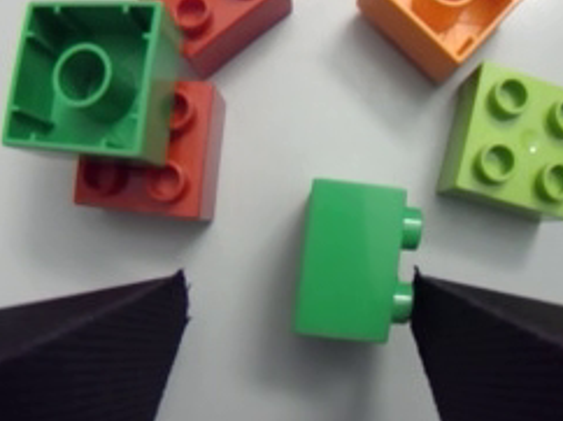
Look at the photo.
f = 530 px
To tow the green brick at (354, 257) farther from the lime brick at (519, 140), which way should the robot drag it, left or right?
left
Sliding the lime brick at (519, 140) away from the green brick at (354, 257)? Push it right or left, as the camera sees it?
right
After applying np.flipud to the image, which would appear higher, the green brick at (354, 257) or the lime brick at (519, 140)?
the green brick
